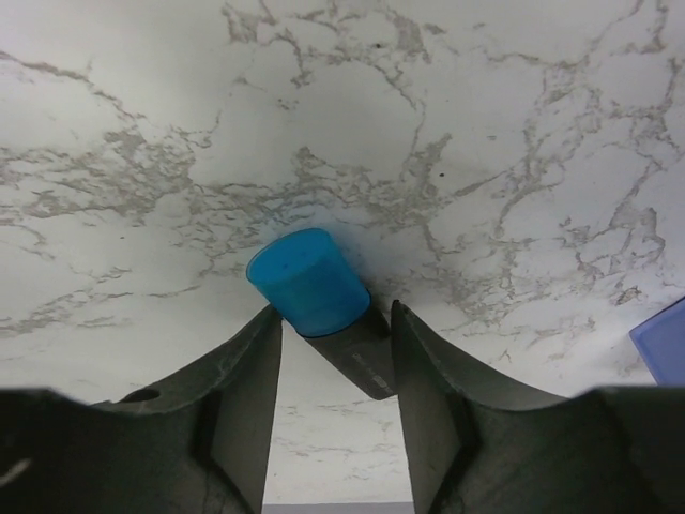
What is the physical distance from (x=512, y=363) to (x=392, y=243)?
11.6cm

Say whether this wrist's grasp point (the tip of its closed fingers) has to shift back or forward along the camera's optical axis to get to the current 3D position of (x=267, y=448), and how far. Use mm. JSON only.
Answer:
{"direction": "back", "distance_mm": 26}

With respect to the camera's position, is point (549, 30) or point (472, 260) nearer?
point (549, 30)

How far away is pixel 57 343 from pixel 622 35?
192mm

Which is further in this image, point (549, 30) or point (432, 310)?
point (432, 310)

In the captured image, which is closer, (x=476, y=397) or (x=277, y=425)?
(x=476, y=397)

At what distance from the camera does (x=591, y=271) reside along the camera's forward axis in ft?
0.50

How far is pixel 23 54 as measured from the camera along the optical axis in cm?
7.8

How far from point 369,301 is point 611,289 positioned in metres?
0.10

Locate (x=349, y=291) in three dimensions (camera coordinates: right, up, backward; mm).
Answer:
(3, -10, -126)

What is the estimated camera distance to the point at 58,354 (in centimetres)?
15.8

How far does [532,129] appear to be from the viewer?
10.2cm

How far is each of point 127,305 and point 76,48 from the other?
0.279 feet

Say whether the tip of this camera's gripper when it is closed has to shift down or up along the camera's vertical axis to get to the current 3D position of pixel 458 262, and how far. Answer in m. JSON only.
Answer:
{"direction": "up", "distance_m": 0.019}

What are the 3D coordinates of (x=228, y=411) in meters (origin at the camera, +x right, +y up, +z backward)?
(-0.021, -0.029, -0.080)

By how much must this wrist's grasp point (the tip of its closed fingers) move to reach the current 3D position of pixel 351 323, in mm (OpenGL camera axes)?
(5, 0, 17)

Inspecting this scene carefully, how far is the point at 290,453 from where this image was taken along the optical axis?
277 millimetres

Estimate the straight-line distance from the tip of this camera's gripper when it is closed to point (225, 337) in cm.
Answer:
4.5

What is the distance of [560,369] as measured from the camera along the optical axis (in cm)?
21.6

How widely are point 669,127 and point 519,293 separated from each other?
0.07 meters

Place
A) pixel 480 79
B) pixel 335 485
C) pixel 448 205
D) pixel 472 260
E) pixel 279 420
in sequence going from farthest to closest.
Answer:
pixel 335 485, pixel 279 420, pixel 472 260, pixel 448 205, pixel 480 79

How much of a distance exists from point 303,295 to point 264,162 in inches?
1.50

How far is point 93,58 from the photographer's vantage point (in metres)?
0.08

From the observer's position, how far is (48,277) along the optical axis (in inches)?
4.93

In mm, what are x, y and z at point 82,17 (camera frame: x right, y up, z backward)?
(-46, 43, -75)

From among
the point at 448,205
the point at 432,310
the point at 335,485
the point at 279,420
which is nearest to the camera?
the point at 448,205

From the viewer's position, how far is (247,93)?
0.09 metres
